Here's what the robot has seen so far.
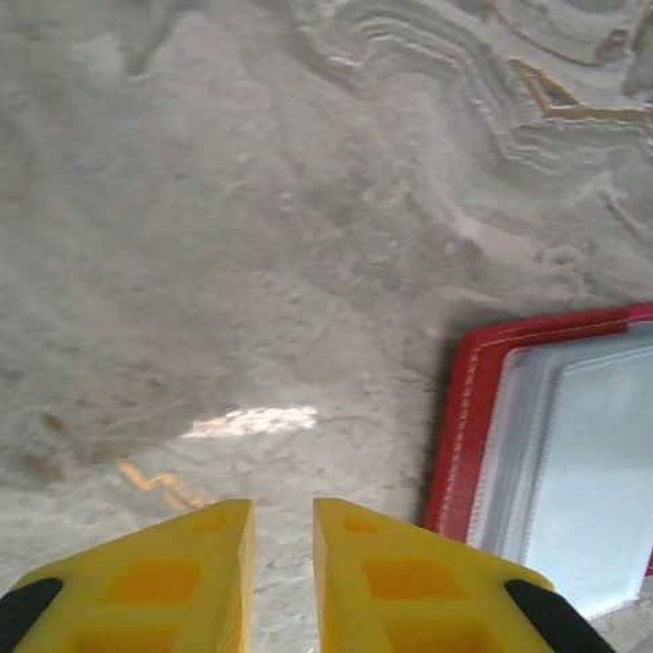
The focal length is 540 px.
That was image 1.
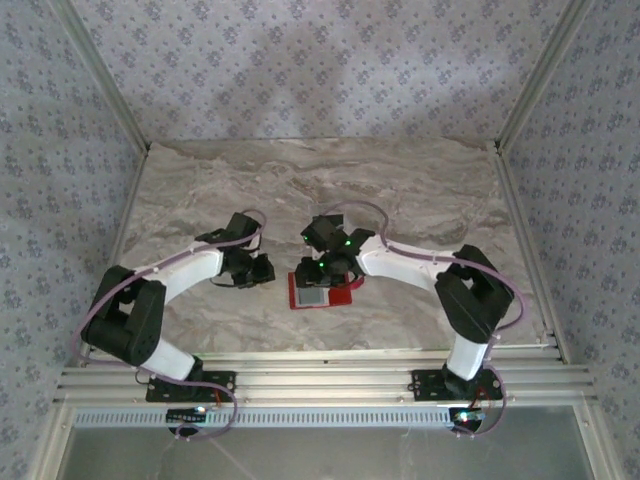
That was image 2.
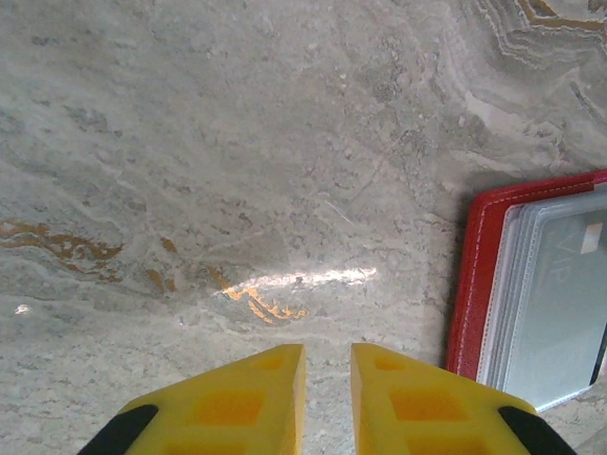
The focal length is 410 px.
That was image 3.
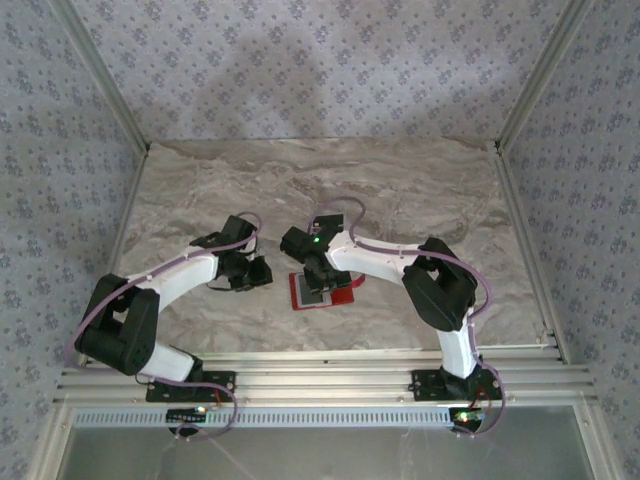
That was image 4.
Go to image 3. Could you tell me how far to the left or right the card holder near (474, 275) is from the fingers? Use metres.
Right by 0.048 meters
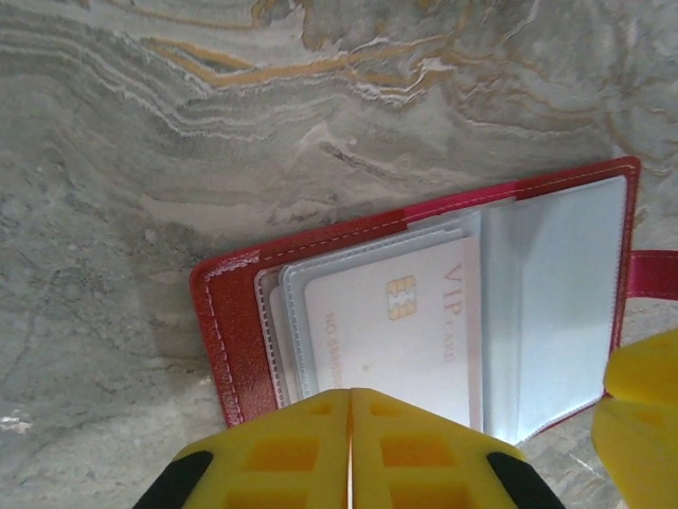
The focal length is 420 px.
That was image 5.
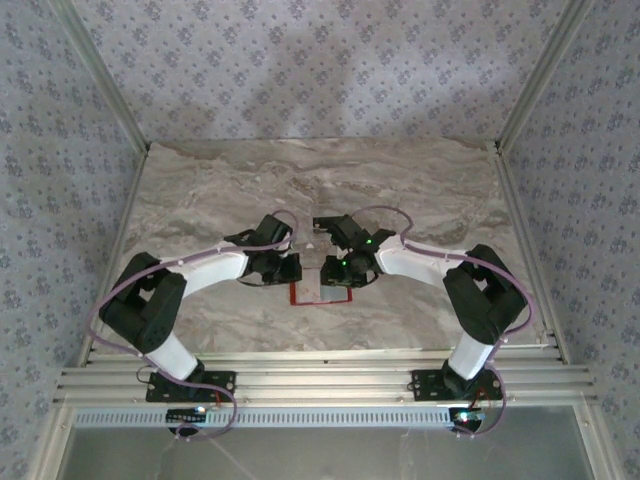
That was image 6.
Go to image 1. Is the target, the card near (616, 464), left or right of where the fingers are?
Right
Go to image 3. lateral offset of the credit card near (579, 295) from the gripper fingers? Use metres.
Right by 0.095 meters
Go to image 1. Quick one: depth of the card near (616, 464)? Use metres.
0.148 meters
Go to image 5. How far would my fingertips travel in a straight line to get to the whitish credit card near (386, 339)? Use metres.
0.026 meters
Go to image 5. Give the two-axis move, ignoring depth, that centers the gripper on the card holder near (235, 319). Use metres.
Left by 0.027 meters, up by 0.016 meters
